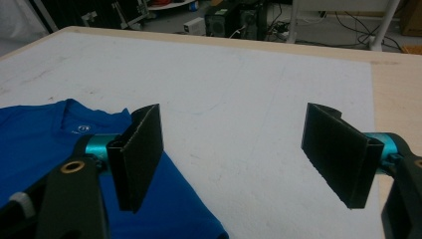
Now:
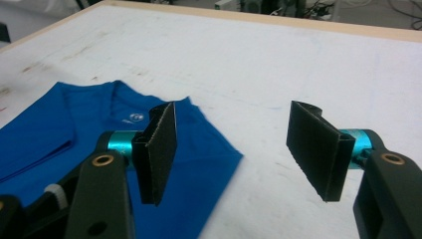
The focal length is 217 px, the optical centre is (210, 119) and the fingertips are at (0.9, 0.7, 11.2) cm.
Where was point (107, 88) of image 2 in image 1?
[60, 105]
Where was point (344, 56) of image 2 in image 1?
[260, 69]
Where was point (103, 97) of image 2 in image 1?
[55, 113]
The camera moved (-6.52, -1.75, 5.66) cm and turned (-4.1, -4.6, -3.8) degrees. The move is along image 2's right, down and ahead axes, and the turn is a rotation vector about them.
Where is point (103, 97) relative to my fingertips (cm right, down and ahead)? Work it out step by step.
In image 1: (55, 113)
Lens distortion: small
With the camera's turn undone = (55, 113) rotated by (4.1, 4.6, 3.8) degrees = (80, 89)
Shift in x = 80 - 103 = -23 px
Pixels from centre = 80 - 210 = -130 px
Depth = (focal length · move right - pixels from centre · move ahead) / shift = (217 · (-6.52) - (-130) · 5.66) / (-23) = (-1414.84 - (-735.8)) / (-23) = -679.04 / (-23) = 29.5 cm
Right of the camera ≈ -14.7 cm
Down from the camera ≈ -3.0 cm
From the fingertips = (right, down, depth) - fingertips = (-14.7, -3.0, 29.5) - (0.9, 0.7, 11.2) = (-15.6, -3.7, 18.3) cm
Between the fingers? no
